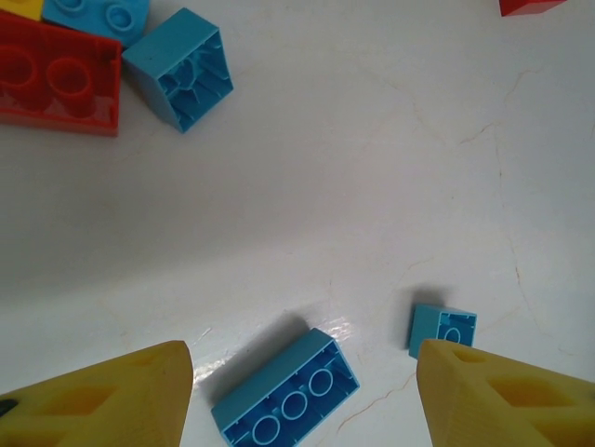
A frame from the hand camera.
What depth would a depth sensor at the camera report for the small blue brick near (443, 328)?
About 8.2 inches from the camera.

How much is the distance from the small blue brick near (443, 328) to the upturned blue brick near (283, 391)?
The distance is about 4.0 inches.

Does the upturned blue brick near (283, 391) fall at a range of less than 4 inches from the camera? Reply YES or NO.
NO

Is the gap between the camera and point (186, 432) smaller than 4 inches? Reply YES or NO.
NO

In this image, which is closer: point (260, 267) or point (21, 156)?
It's point (21, 156).

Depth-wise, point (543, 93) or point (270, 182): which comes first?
Point (270, 182) is closer to the camera.

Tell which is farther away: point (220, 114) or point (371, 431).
The more distant is point (371, 431).

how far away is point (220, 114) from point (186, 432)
Roughly 5.8 inches.

